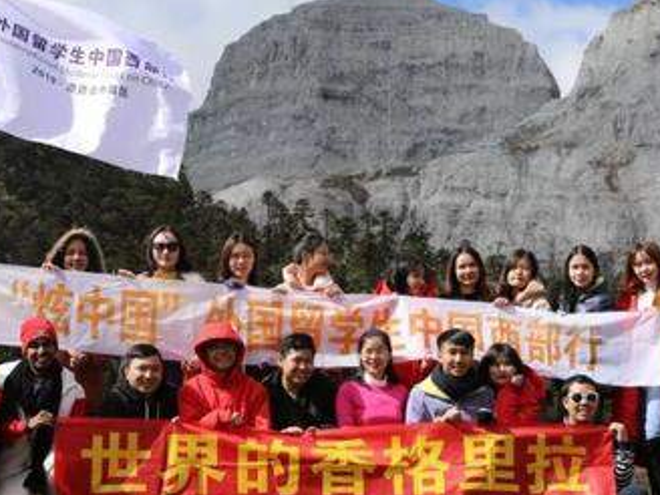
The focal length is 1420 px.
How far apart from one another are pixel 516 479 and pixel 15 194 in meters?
42.2

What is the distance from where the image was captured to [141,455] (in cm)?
944

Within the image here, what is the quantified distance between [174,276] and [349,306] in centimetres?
138

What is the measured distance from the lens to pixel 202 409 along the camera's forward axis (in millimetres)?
9664

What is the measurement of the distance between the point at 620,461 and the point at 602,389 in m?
0.88

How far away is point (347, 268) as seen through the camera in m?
47.9

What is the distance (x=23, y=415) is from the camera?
9402mm

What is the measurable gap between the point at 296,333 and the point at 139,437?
1534 mm

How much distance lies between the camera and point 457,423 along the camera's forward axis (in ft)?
32.0

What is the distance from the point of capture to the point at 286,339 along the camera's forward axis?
9.98 m

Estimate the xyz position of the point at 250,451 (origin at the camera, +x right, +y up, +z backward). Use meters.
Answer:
(-0.53, -1.36, -9.48)

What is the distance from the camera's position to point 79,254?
10.7 meters

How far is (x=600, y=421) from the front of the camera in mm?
11103

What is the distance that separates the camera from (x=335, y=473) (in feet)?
31.7

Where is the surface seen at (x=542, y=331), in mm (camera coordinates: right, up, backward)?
(1654, -651, -10984)

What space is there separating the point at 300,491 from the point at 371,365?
113 centimetres

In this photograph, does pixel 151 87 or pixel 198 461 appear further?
pixel 151 87

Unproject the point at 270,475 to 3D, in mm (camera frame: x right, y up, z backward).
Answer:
(-397, -1531, -9526)

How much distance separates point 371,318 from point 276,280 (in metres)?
34.5

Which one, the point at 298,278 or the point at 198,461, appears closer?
the point at 198,461
